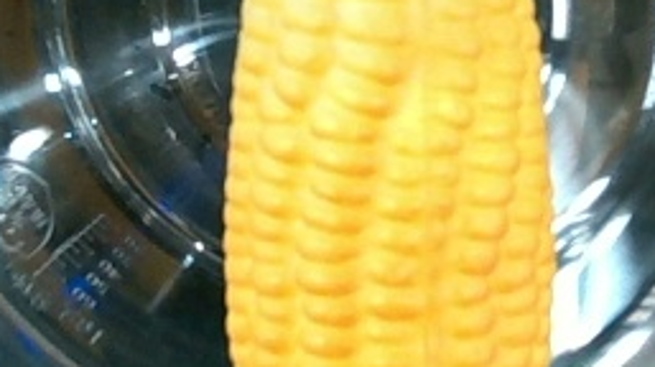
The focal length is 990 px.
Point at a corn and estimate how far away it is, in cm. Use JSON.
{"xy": [388, 172], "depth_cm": 11.8}
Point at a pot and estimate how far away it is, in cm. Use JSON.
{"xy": [26, 223], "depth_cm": 26.8}
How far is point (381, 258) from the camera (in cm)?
11.9
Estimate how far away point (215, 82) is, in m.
0.308
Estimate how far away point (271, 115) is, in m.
0.120
